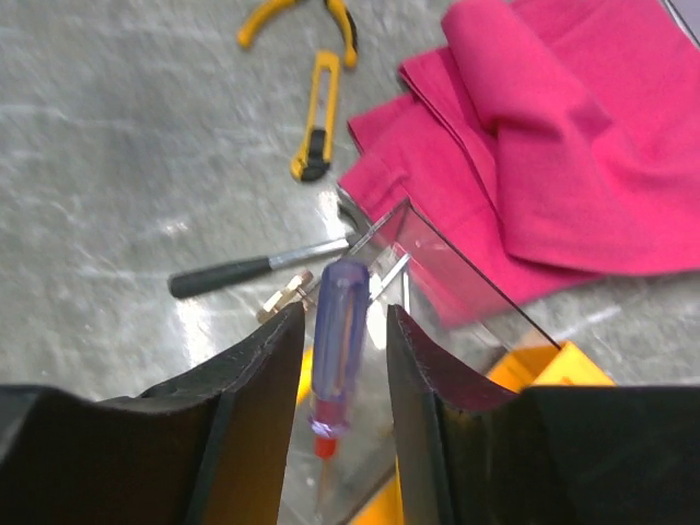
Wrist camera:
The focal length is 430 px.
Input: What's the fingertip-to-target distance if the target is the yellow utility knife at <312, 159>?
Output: Close to 24.3 cm.
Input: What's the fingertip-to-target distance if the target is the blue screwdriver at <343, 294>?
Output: Close to 1.6 cm.
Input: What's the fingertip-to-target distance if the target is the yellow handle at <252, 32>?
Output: Close to 35.1 cm.
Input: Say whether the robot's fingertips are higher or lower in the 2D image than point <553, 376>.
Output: In the 2D image, the robot's fingertips appear higher than point <553, 376>.
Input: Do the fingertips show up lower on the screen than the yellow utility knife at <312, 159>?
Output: Yes.
